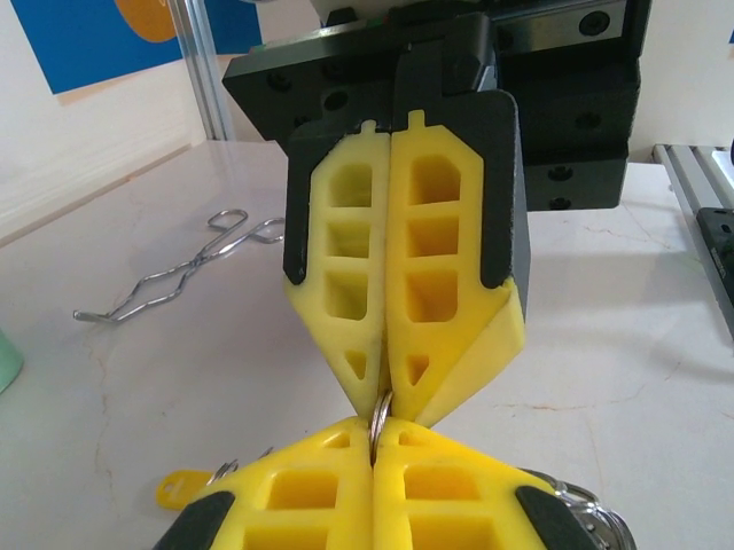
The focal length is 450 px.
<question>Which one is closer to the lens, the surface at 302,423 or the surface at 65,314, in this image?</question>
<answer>The surface at 302,423.</answer>
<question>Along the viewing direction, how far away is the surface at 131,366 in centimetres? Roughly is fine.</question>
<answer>33 cm.</answer>
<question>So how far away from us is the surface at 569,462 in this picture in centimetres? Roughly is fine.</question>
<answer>24 cm.</answer>
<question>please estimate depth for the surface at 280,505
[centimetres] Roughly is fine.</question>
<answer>7 cm.</answer>
